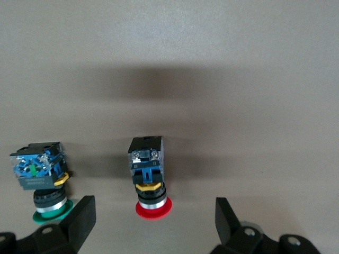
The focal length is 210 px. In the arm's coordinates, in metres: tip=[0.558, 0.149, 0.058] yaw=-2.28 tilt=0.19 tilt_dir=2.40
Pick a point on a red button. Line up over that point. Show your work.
Red button: at (149, 180)
Spot straight below the gripper: (159, 182)
Gap right in the image ≈ -0.009 m
Gap up in the image ≈ 0.003 m
Image right, in the arm's axes = (cos(yaw), sin(yaw)) = (cos(-2.28), sin(-2.28)) = (-0.651, -0.759)
Image up, in the arm's axes = (-sin(yaw), cos(yaw)) = (0.759, -0.651)
Move = gap right · image right + gap up · image up = -0.009 · (-0.651, -0.759) + 0.003 · (0.759, -0.651) = (0.008, 0.005) m
Target = tip + move = (0.558, 0.149) + (0.008, 0.005) = (0.566, 0.154) m
Length of the move = √(0.008² + 0.005²) = 0.009 m
Already lined up (within 0.02 m)? 0.009 < 0.02, so yes
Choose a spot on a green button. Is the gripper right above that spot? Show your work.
Green button: at (42, 182)
Spot straight below the gripper: (159, 182)
Gap right in the image ≈ -0.113 m
Gap up in the image ≈ -0.002 m
Image right, in the arm's axes = (cos(yaw), sin(yaw)) = (cos(-2.28), sin(-2.28)) = (-0.651, -0.759)
Image up, in the arm's axes = (-sin(yaw), cos(yaw)) = (0.759, -0.651)
Move = gap right · image right + gap up · image up = -0.113 · (-0.651, -0.759) + (-0.002) · (0.759, -0.651) = (0.072, 0.087) m
Target = tip + move = (0.558, 0.149) + (0.072, 0.087) = (0.630, 0.236) m
Length of the move = √(0.072² + 0.087²) = 0.113 m
Lined up (within 0.02 m)? 0.113 ≥ 0.02, so no
